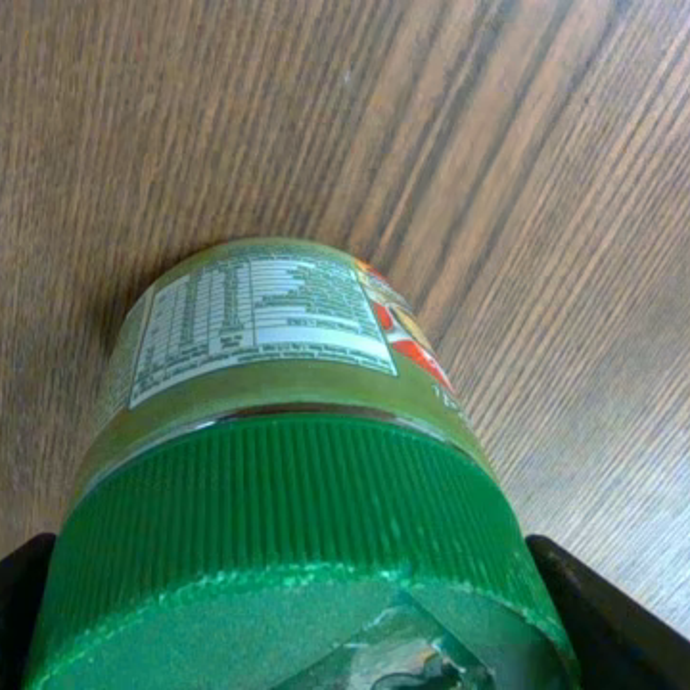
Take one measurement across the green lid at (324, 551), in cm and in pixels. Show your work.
Physical size: about 5.8 cm
Edges: (54, 551), (526, 551)
Size in the image = 526 - 54 = 472 px
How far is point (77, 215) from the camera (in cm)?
12.3
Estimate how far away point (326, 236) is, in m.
0.13
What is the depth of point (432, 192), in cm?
12.5
